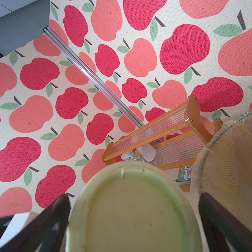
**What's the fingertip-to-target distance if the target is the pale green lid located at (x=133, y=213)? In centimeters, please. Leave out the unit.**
0.7

